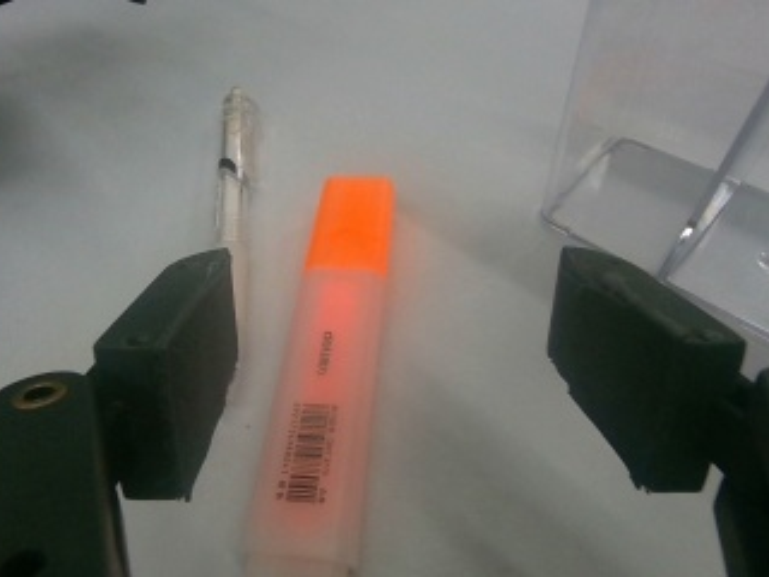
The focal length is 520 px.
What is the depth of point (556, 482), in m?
0.123
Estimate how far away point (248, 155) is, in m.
0.207
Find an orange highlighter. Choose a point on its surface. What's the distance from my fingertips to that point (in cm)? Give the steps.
Where the fingertips would meet: pixel (398, 318), depth ≈ 11.2 cm
Orange highlighter: pixel (311, 486), depth ≈ 11.3 cm
Forward = object depth - fingertip depth = 11.3 - 11.2 = 0.1 cm
Right of the fingertips ≈ -1.9 cm
Down from the fingertips ≈ 3.6 cm
Straight-line distance = sqrt(forward^2 + right^2 + down^2) = sqrt(0.1^2 + (-1.9)^2 + 3.6^2) = 4.1 cm
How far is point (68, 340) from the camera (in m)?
0.161
